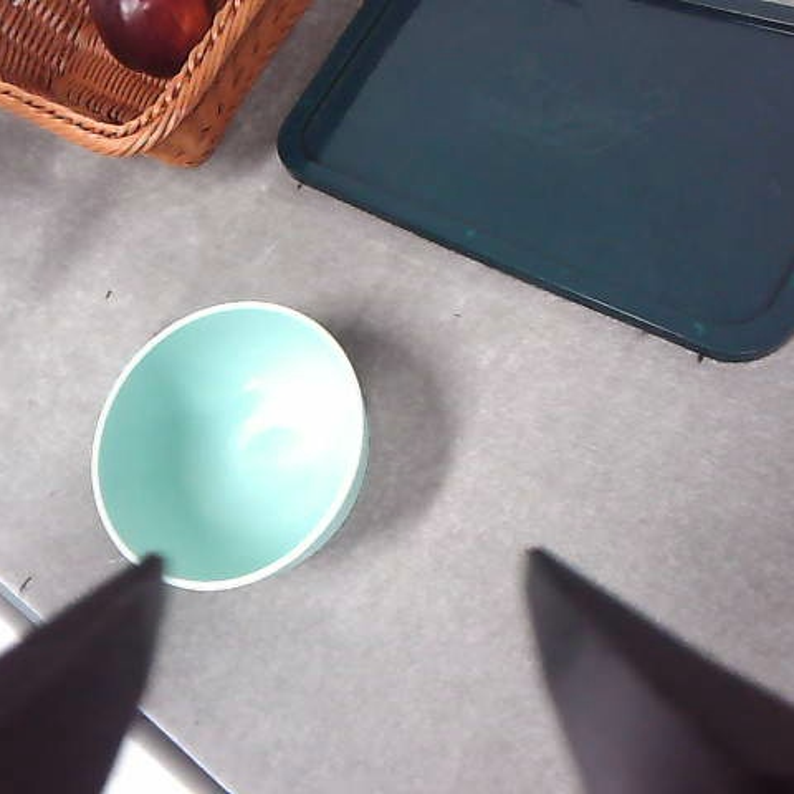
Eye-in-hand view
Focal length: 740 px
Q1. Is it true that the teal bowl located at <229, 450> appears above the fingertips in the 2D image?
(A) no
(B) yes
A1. (B)

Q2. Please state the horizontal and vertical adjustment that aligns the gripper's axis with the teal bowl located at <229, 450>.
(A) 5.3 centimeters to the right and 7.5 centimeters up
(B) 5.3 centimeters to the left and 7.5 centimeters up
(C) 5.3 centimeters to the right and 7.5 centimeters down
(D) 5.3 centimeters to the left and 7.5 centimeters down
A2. (D)

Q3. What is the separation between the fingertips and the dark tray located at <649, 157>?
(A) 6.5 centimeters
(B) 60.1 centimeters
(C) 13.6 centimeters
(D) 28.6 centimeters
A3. (D)

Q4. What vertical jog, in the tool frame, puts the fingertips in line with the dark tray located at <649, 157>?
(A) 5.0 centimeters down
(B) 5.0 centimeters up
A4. (B)

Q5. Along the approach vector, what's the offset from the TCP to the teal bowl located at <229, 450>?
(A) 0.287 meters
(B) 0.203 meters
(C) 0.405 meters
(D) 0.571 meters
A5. (B)

